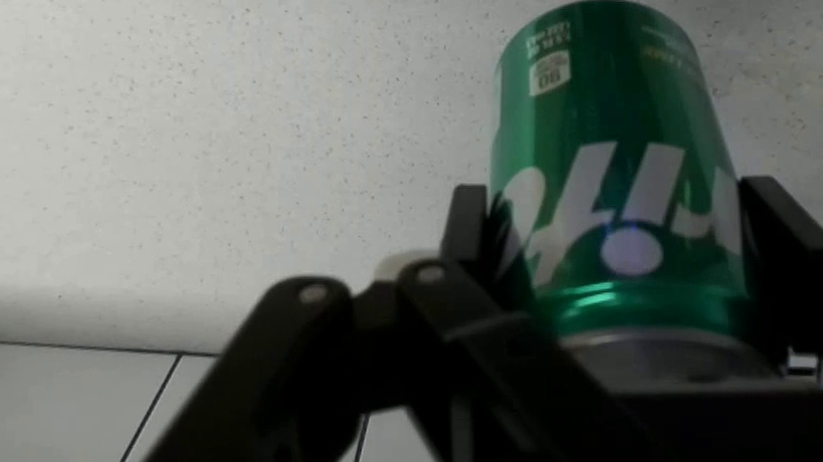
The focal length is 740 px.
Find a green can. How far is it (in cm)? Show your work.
Position in the image: (612, 176)
Opposite edges: (491, 220), (734, 177)
Size in pixels = √((734 - 491)² + (220 - 177)²) = 247 px
Physical size ≈ 5.0 cm
Distance from the camera = focal length × physical size / size in pixels = 740 × 5.0 / 247 = 15.0 cm
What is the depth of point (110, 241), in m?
0.661
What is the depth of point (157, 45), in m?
0.548
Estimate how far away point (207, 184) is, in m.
0.615
